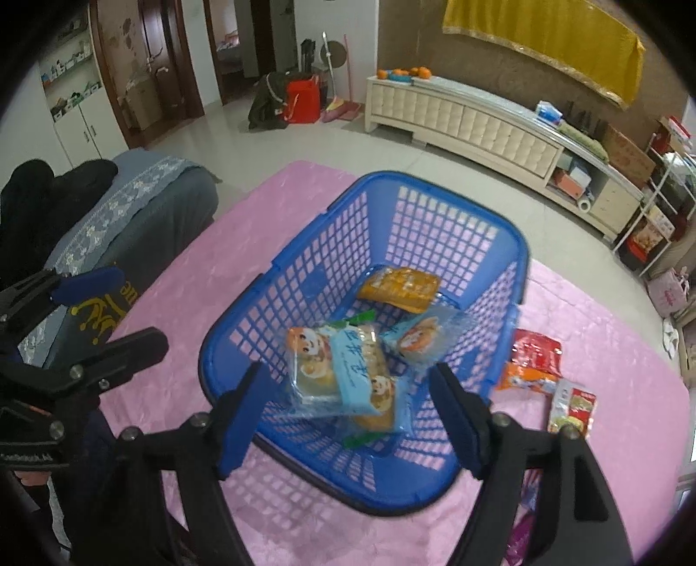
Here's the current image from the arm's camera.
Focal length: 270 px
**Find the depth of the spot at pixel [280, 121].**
About 143.1 cm.

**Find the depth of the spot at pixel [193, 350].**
About 27.9 cm.

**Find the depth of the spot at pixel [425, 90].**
About 102.7 cm.

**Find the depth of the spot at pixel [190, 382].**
About 25.8 cm.

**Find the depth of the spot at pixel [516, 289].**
About 17.6 cm.

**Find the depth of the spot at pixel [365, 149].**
About 129.6 cm.

